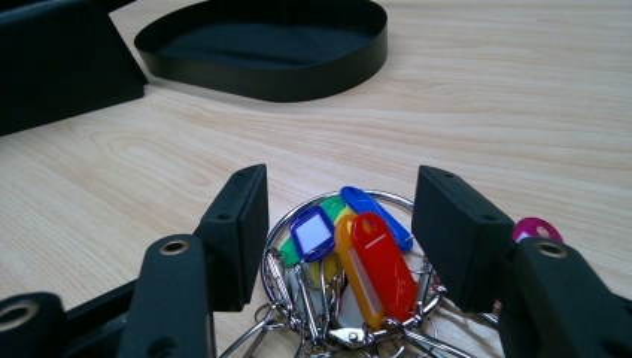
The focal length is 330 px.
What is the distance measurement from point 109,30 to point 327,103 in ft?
0.660

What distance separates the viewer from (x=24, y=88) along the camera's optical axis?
289 mm

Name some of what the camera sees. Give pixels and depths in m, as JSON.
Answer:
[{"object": "case", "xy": [58, 67], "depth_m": 0.285}, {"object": "key tags", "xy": [373, 261], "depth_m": 0.129}, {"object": "pink tag", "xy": [535, 227], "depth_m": 0.144}, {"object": "tray", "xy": [298, 82], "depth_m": 0.253}]

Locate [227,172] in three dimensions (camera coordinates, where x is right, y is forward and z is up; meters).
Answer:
(-0.059, 0.218, 0.004)

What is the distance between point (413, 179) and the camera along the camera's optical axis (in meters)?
0.187

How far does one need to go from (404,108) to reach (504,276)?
183mm

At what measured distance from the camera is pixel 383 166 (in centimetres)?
19.8

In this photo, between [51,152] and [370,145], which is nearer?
[370,145]

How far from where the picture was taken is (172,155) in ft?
0.795

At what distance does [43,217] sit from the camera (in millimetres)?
217

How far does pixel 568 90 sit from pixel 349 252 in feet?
0.678

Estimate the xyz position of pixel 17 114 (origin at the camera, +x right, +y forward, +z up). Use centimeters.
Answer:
(-27.8, 30.0, 6.0)

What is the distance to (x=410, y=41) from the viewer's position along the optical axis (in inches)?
12.20

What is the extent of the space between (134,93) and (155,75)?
0.042 metres

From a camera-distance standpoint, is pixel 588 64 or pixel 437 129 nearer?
pixel 437 129

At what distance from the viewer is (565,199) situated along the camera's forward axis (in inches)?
6.36

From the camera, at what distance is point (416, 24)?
335 mm

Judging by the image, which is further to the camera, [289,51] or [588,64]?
[289,51]
